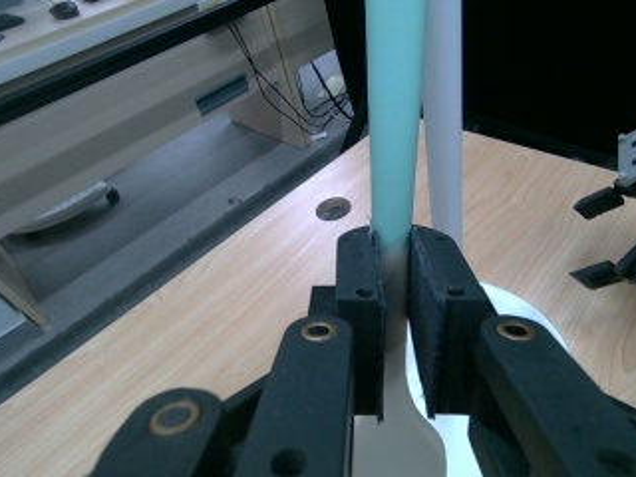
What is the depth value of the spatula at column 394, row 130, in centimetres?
~8.3 centimetres
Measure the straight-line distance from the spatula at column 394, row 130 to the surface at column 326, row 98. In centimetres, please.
~220.0 centimetres
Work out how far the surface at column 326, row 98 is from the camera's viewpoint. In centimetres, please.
~217.3 centimetres
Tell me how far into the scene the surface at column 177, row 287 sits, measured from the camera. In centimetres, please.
~55.4 centimetres
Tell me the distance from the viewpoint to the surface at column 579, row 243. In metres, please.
~0.455 metres
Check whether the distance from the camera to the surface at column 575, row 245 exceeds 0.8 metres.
nope
